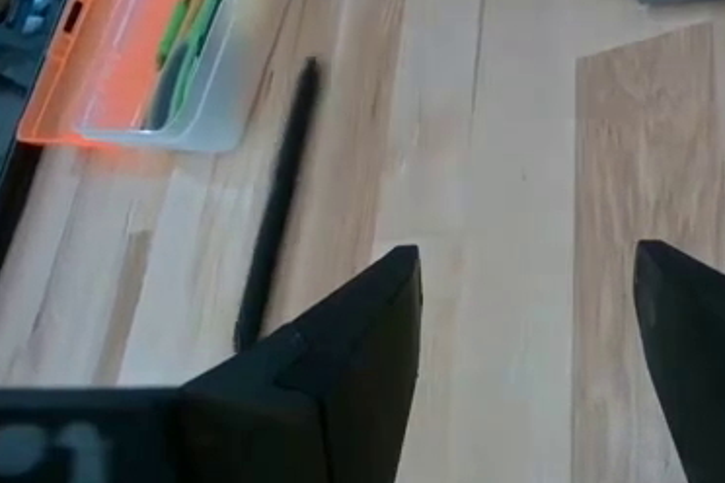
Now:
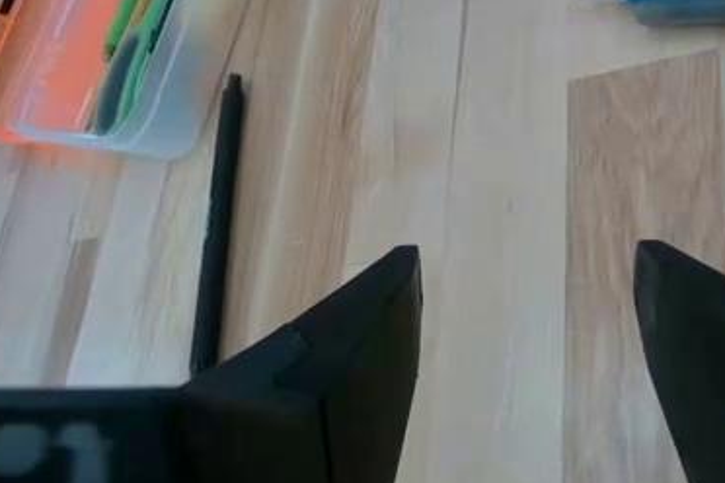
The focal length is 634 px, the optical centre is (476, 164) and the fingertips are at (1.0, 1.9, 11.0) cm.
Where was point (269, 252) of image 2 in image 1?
[306, 236]
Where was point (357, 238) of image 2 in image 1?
[384, 220]
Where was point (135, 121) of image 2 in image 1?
[185, 116]
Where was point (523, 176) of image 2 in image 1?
[535, 149]
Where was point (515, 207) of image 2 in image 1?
[528, 176]
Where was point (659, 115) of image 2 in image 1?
[659, 85]
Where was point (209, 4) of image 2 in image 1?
[250, 10]
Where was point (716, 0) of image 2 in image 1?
out of view
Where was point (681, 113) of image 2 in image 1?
[678, 82]
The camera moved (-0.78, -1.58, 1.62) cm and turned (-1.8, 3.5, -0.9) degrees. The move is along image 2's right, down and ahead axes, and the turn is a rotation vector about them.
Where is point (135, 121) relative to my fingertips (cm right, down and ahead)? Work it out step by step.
In image 1: (185, 116)
Lens distortion: small
Without the rotation = (185, 116) rotated by (1.8, -3.5, 0.9) degrees = (137, 89)
Parallax in y = 89 - 121 = -32 px
Pixels from centre = 89 - 164 = -75 px
Depth = (focal length * move down - pixels from centre * move ahead) / parallax = (634 * (-1.58) - (-75) * 1.62) / (-32) = (-1001.72 - (-121.5)) / (-32) = -880.22 / (-32) = 27.5 cm
Right of the camera ≈ -15.0 cm
Down from the camera ≈ -1.9 cm
From the fingertips = (right, down, depth) - fingertips = (-15.0, -1.9, 27.5) - (1.0, 1.9, 11.0) = (-16.0, -3.8, 16.5) cm
Would closing now pinch that exact spot? no
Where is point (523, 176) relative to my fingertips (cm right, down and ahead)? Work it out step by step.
In image 1: (535, 149)
Lens distortion: small
Without the rotation = (535, 149) rotated by (1.8, -3.5, 0.9) degrees = (497, 130)
Parallax in y = 130 - 176 = -46 px
Pixels from centre = 130 - 164 = -34 px
Depth = (focal length * move down - pixels from centre * move ahead) / parallax = (634 * (-1.58) - (-34) * 1.62) / (-46) = (-1001.72 - (-55.08)) / (-46) = -946.64 / (-46) = 20.6 cm
Right of the camera = (x - centre x) * depth / focal length = (523 - 476) * 20.6 / 634 = 1.5 cm
Down from the camera = (y - centre y) * depth / focal length = (176 - 164) * 20.6 / 634 = 0.4 cm
From the fingertips = (right, down, depth) - fingertips = (1.5, 0.4, 20.6) - (1.0, 1.9, 11.0) = (0.5, -1.5, 9.6) cm
Would closing now pinch that exact spot? no
